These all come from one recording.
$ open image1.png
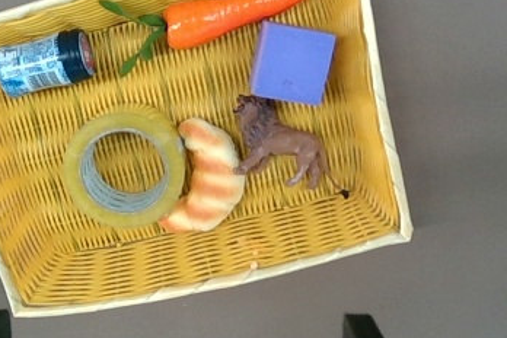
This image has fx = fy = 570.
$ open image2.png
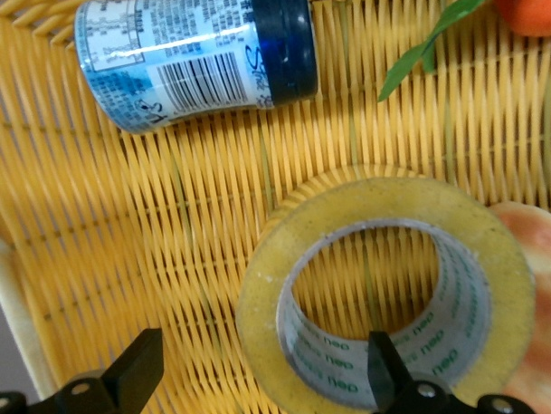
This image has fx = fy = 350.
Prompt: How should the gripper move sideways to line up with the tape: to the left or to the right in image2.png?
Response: right

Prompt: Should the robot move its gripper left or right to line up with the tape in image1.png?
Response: left

